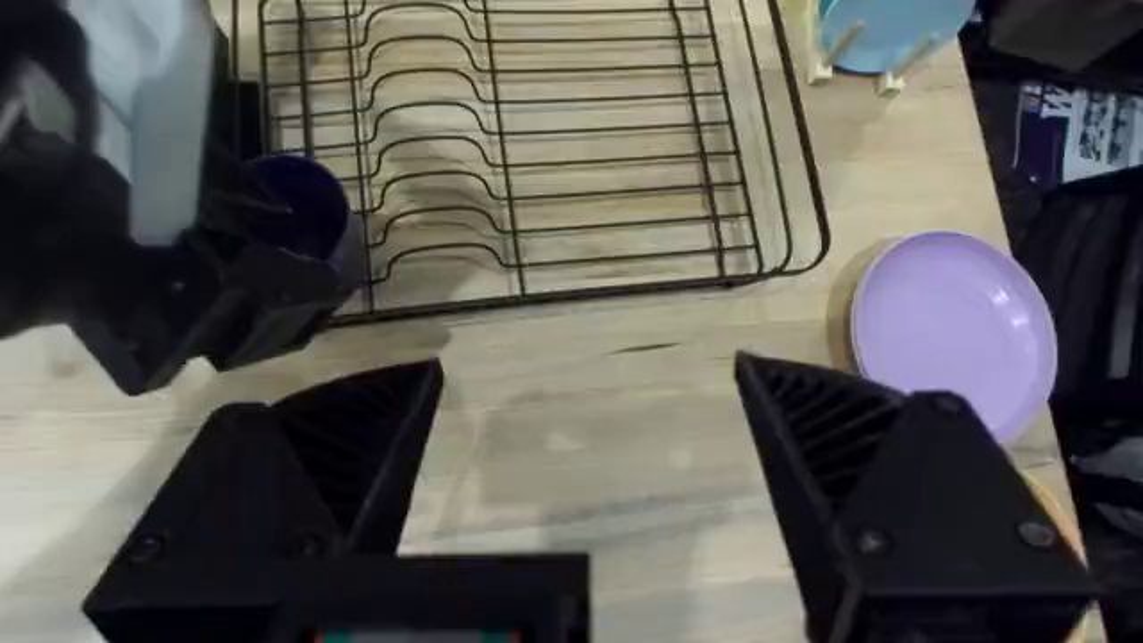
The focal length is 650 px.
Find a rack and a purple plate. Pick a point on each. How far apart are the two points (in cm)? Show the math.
Rack: pixel (534, 145), depth ≈ 53.2 cm
Purple plate: pixel (945, 331), depth ≈ 54.0 cm
Gap across the image ≈ 37.2 cm
Depth gap = 54.0 − 53.2 = 0.8 cm
Distance = √(gap across the image² + depth gap²) = √(37.2² + 0.8²) = 37.2 cm
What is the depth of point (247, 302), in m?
0.24
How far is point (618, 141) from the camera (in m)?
0.54
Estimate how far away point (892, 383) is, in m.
0.52
